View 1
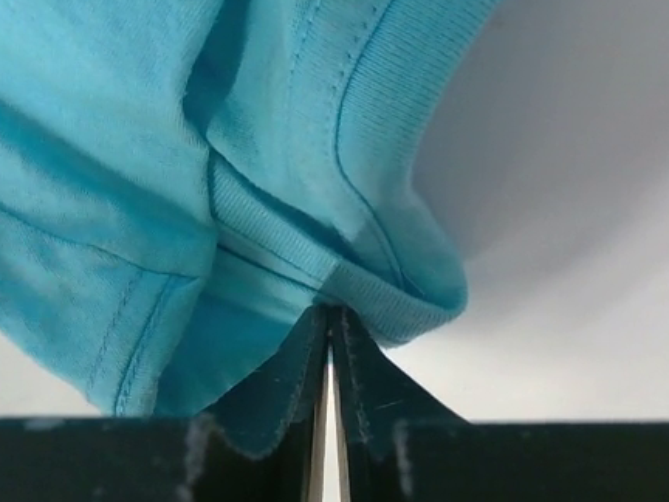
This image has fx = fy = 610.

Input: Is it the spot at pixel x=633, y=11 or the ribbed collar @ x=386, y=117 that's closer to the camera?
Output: spot at pixel x=633, y=11
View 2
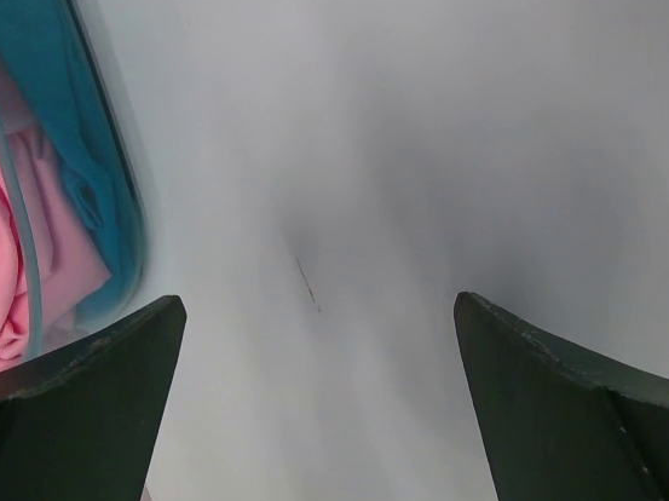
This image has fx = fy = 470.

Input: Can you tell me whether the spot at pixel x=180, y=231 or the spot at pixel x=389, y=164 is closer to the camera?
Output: spot at pixel x=389, y=164
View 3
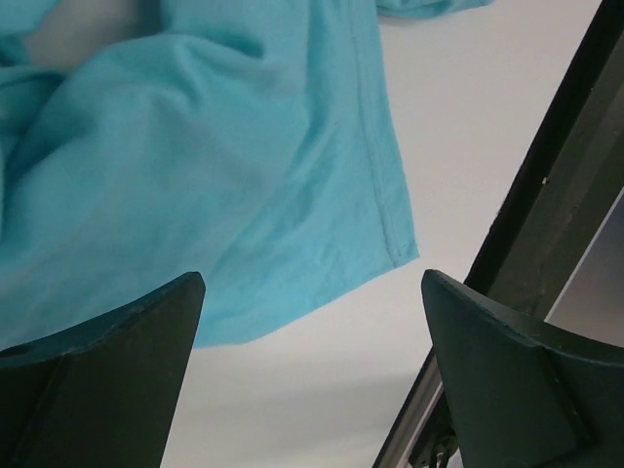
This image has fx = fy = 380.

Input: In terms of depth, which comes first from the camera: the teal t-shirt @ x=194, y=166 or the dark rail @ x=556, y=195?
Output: teal t-shirt
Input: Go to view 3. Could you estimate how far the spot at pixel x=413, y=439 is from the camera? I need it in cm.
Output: 40.7
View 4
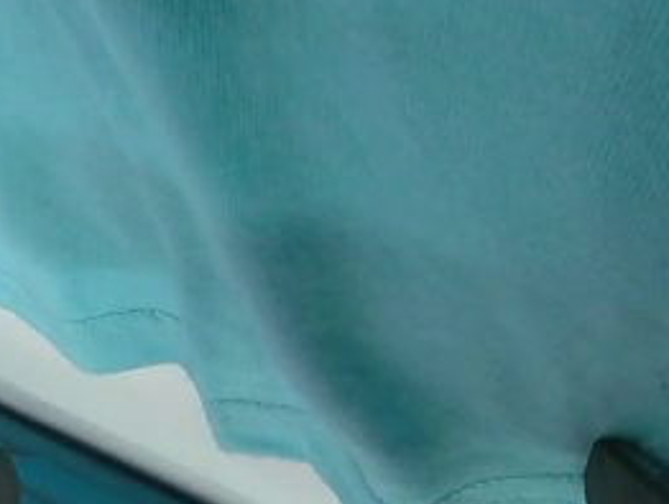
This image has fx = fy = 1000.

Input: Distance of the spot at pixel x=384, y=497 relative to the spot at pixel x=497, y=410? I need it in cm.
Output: 3.4
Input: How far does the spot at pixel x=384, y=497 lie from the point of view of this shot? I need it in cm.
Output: 17.1
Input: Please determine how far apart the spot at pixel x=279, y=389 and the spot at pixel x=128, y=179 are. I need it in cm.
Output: 4.4
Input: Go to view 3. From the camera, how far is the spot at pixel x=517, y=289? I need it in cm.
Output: 35.6
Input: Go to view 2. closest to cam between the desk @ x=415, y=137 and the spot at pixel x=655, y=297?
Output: spot at pixel x=655, y=297
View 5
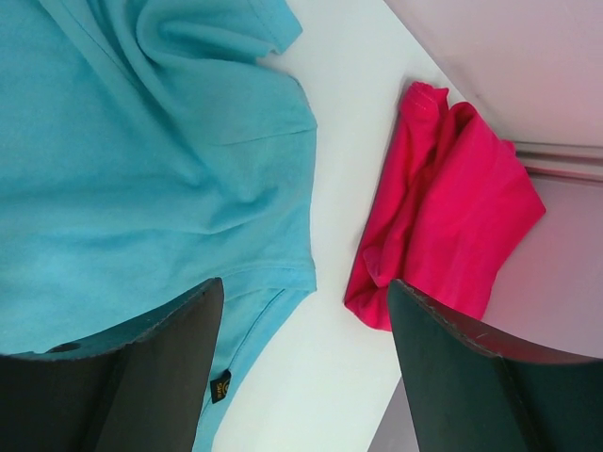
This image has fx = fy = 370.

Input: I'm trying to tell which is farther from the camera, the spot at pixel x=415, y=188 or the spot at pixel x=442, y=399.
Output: spot at pixel x=415, y=188
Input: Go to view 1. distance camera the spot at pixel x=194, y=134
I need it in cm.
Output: 13.4
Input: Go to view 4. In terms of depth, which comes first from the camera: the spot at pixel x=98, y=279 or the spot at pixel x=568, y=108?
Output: spot at pixel x=568, y=108
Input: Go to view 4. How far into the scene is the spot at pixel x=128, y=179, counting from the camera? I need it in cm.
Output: 15.1
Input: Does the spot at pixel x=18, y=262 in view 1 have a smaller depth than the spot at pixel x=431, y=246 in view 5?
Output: Yes.
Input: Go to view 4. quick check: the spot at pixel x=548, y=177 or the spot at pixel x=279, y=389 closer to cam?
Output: spot at pixel x=548, y=177
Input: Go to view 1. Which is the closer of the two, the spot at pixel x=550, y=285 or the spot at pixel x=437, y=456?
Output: spot at pixel x=437, y=456
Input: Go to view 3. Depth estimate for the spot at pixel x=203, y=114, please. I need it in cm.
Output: 12.9
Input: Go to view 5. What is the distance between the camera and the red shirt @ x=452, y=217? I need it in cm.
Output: 31.9
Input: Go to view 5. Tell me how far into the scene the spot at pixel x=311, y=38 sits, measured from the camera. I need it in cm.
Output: 24.4
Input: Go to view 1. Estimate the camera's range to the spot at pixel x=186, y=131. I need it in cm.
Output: 13.3
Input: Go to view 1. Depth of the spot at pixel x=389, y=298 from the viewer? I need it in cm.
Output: 14.8
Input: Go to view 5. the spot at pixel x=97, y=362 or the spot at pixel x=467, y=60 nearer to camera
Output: spot at pixel x=97, y=362
